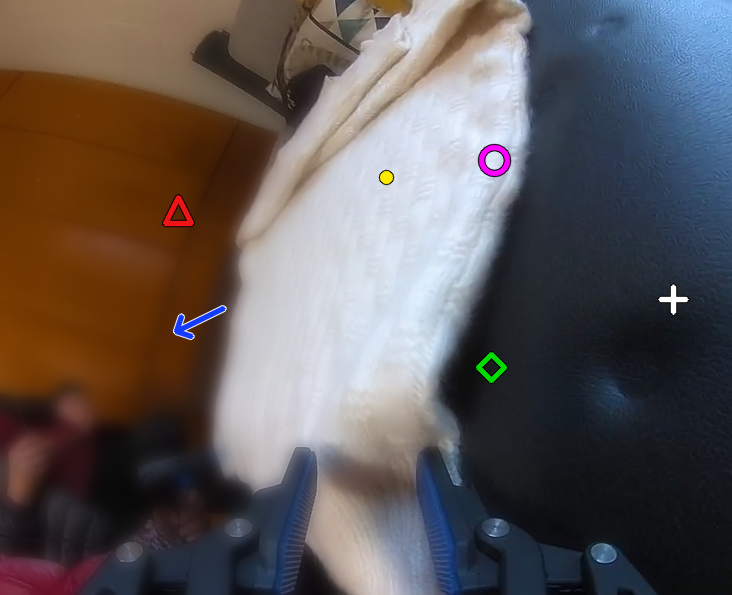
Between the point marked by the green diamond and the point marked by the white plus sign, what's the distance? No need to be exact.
Close to 70 mm.
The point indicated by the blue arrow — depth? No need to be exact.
It's roughly 1296 mm from the lens.
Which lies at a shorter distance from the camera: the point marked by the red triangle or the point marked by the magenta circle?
The nearer one is the point marked by the magenta circle.
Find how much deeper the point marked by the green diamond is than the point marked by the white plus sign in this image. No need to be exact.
It's 51 mm farther away.
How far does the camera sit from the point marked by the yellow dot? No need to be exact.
Roughly 230 mm.
